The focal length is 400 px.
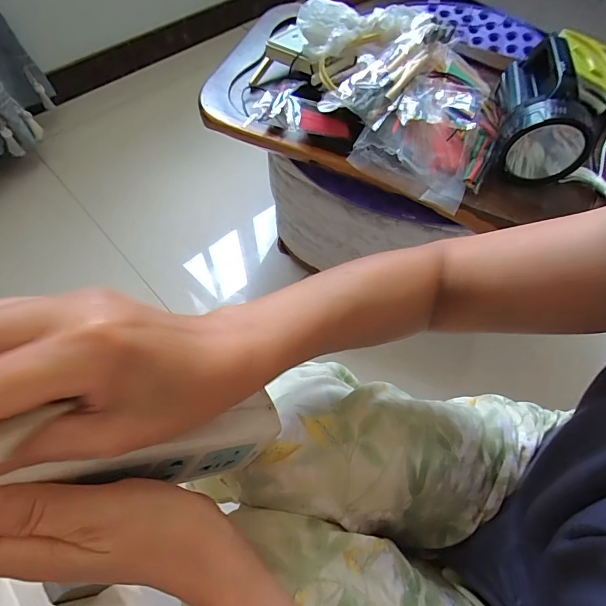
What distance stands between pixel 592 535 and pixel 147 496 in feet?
0.896

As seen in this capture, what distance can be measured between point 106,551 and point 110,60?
1.388m

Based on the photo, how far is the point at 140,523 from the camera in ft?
0.562

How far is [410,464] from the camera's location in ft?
1.026

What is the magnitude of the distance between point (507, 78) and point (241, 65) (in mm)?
427

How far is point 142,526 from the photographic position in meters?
0.171

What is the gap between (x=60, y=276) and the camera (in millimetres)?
1159

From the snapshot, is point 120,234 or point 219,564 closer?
point 219,564

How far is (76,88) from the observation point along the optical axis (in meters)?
1.212

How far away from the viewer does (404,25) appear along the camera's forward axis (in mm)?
594

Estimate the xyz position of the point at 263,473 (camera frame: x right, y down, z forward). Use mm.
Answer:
(-27, 117, 273)

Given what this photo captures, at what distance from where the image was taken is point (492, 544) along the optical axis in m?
0.361

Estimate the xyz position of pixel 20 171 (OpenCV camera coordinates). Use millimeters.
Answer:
(-685, -319, 961)

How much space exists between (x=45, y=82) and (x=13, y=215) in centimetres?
34.0

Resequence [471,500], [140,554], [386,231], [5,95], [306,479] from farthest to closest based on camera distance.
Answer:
1. [5,95]
2. [386,231]
3. [471,500]
4. [306,479]
5. [140,554]

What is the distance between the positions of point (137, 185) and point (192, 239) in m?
0.404

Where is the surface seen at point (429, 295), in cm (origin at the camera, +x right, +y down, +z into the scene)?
(9.7, -0.5, 30.4)

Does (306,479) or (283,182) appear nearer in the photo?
(306,479)

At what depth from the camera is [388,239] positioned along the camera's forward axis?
0.645 metres

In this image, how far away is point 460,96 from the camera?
54.4 centimetres

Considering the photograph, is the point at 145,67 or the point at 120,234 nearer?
the point at 145,67

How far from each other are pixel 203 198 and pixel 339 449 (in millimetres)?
1764

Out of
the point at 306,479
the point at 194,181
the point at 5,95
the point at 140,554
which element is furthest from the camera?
the point at 194,181
